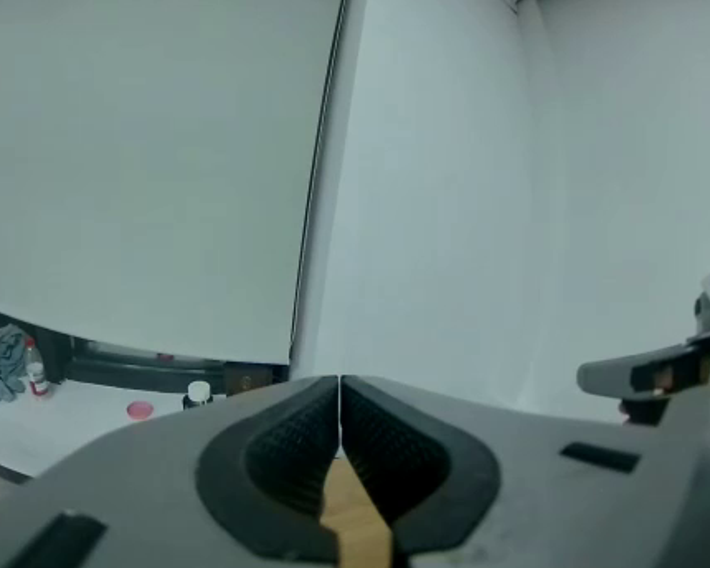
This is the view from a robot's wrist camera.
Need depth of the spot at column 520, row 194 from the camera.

95.8 cm

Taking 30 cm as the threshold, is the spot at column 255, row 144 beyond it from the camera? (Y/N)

Y

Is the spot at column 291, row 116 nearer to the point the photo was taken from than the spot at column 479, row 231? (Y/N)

Y

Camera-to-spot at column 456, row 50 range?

69.5 cm

